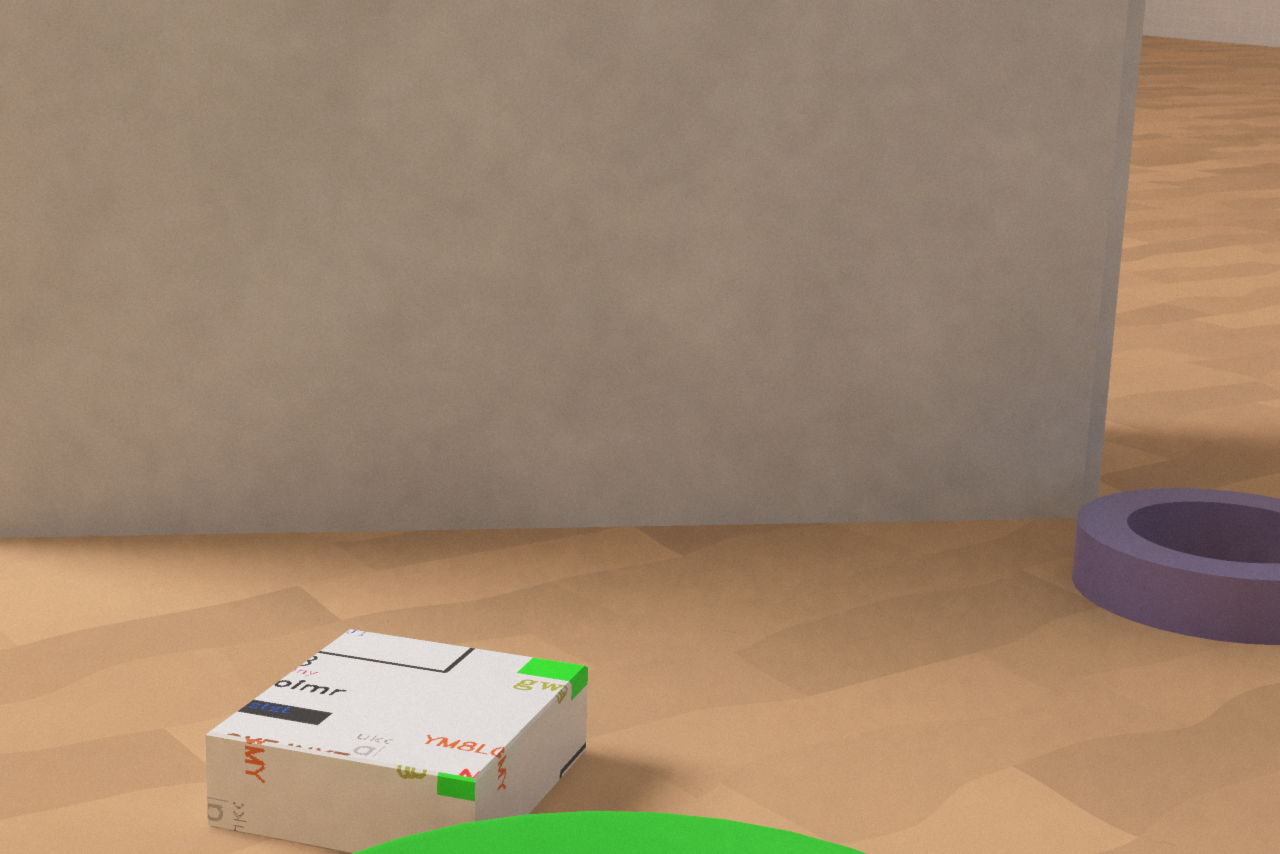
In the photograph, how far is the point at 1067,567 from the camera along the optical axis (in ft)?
2.522

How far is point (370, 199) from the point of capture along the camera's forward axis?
29.57 inches

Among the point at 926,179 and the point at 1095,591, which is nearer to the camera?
the point at 1095,591

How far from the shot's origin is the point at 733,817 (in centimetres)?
54.7

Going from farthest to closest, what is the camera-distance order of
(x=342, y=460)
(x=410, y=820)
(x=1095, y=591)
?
(x=342, y=460), (x=1095, y=591), (x=410, y=820)

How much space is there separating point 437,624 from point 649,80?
0.744 ft

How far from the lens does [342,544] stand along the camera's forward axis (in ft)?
2.518

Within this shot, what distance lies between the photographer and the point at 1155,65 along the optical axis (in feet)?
11.644

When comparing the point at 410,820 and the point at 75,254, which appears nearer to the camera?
the point at 410,820

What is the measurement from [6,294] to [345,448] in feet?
0.460

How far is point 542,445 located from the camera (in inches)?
30.99

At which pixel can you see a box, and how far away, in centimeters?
(395, 742), 52.1 centimeters

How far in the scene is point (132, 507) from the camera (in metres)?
0.767

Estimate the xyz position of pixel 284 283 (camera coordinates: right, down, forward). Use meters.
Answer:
(-0.137, -0.055, 0.754)

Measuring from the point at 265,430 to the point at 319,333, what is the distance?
0.145ft

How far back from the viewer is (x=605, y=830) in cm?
49.6

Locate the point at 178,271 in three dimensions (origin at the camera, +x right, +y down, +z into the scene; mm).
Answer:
(-176, -59, 747)

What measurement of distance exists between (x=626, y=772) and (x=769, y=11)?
1.061 ft
